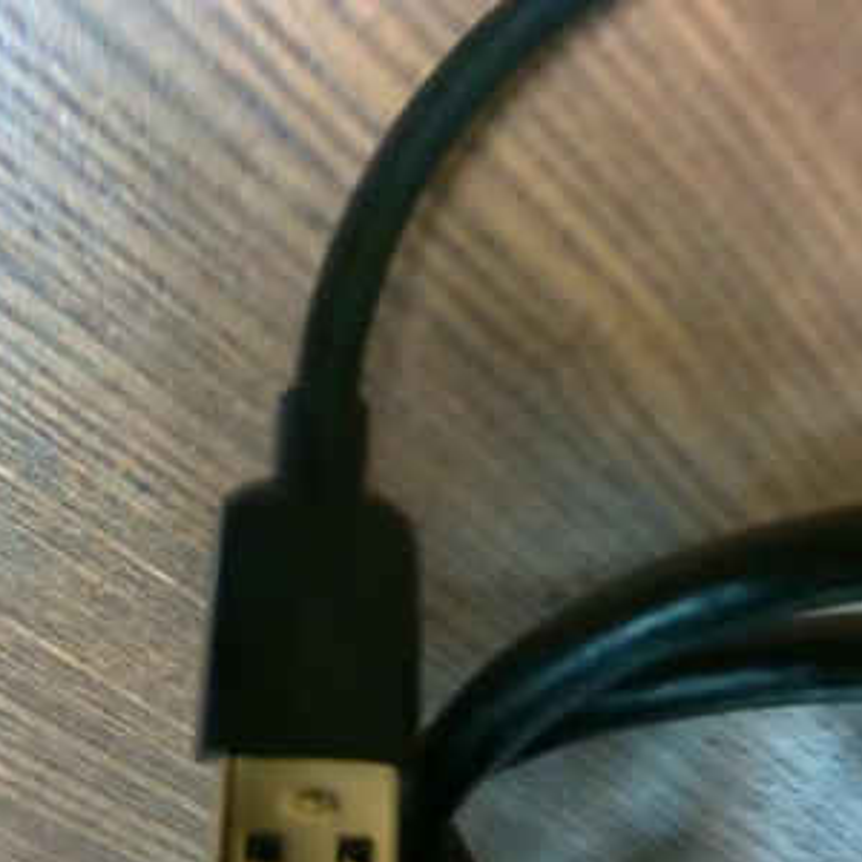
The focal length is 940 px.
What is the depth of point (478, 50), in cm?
8.7
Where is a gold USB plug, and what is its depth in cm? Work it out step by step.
Position in the image: (306, 860)
Edge pixels: (216, 857), (397, 857)
Size in the image = 397 - 216 = 181 px
True size ≈ 1.4 cm
Depth = focal length × true size / size in the image = 940 × 1.4 / 181 = 7.3 cm
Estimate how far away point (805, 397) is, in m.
0.108
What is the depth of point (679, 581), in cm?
7.7
